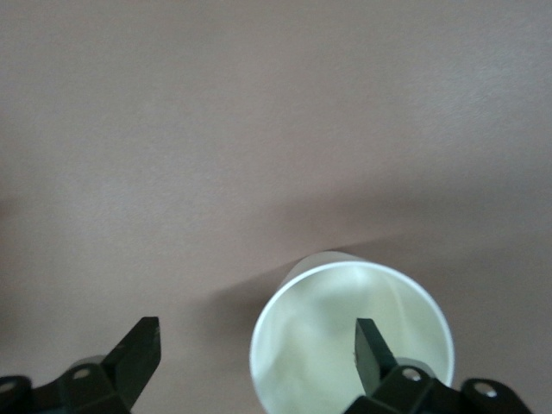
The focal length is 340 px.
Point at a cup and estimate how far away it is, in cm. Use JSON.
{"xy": [302, 353], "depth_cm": 19.2}
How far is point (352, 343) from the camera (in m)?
0.205
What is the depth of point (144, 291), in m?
0.215
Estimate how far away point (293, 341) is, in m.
0.197
